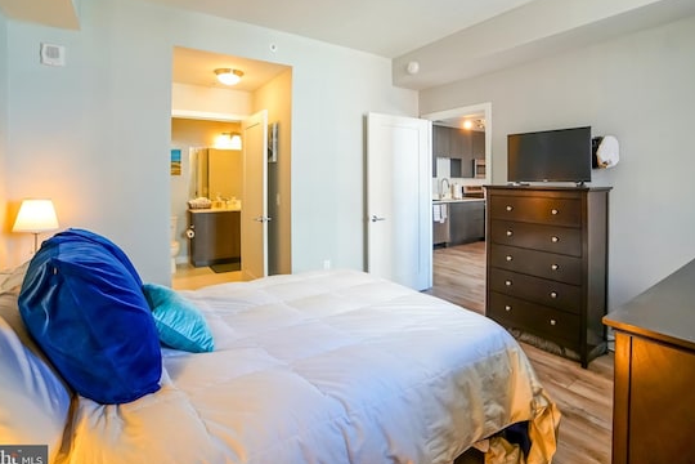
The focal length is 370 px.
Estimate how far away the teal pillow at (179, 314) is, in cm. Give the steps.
Edges: (143, 285), (213, 350)
Actual span: about 37.1 cm
Span in pixels = sqrt((213 - 143)^2 + (350 - 285)^2) = 96 px
Distance from the camera = focal length * actual span / span in pixels = 370 * 37.1 / 96 = 143.0 cm
